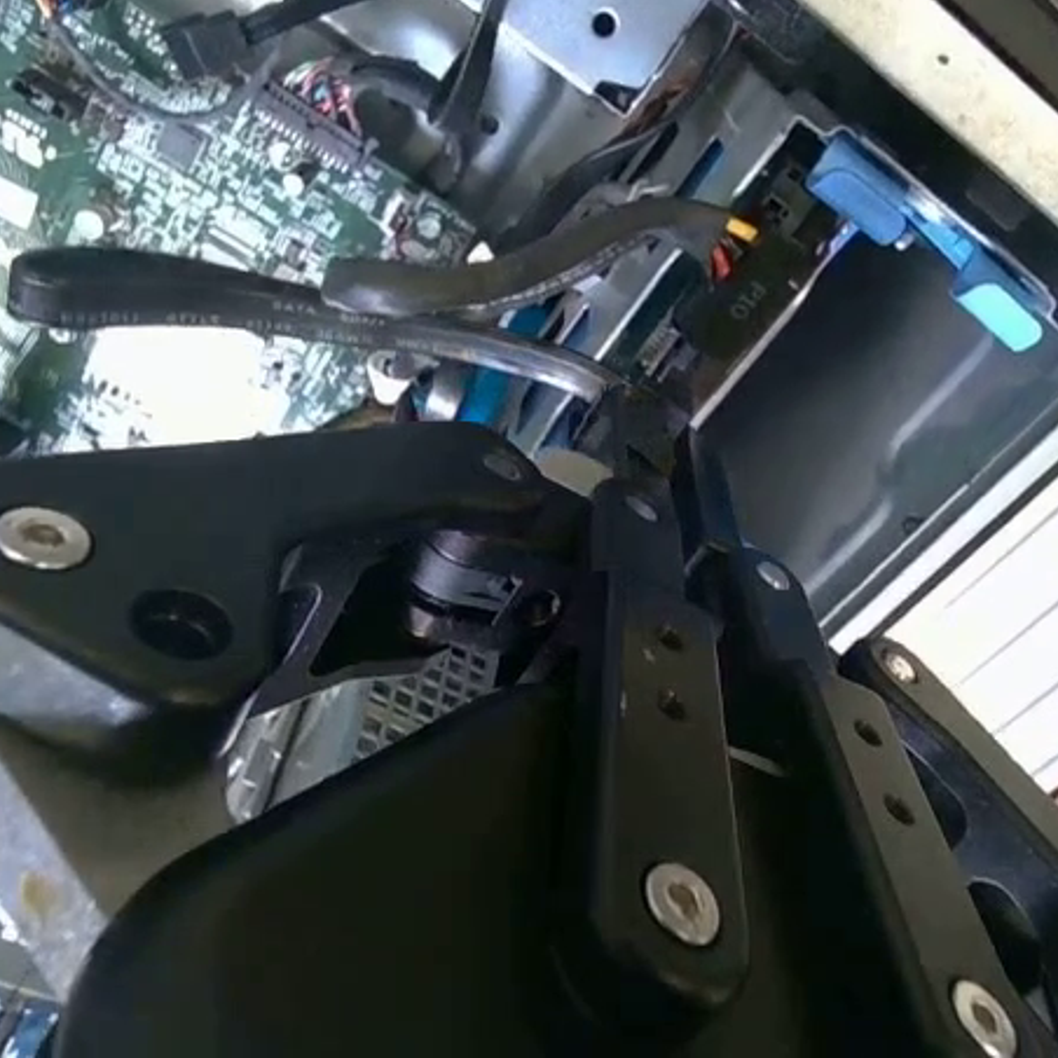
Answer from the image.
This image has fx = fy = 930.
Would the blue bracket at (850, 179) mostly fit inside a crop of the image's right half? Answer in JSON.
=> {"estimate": "yes"}
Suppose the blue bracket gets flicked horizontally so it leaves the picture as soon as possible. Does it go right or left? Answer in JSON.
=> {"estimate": "right"}
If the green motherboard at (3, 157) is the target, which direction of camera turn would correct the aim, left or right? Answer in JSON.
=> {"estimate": "left"}
